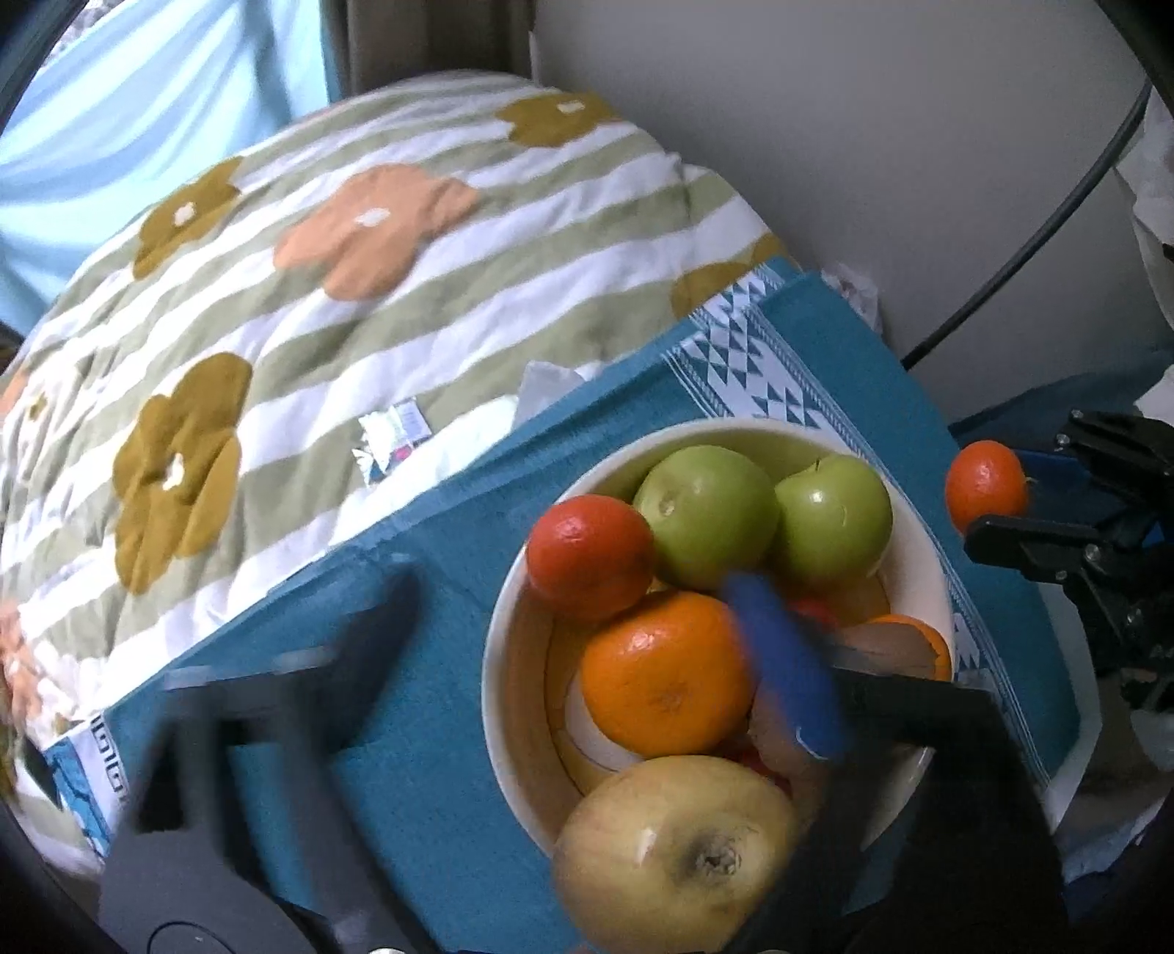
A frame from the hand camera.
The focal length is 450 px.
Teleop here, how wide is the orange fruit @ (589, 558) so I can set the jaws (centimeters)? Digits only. 3.8
